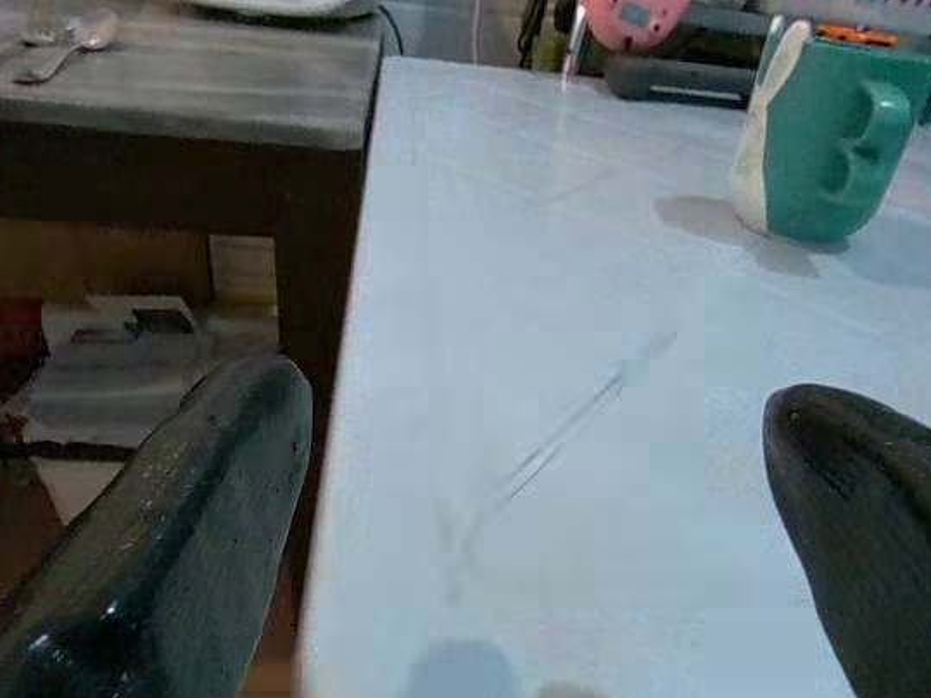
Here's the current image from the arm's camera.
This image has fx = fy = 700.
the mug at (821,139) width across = 7.8 cm.
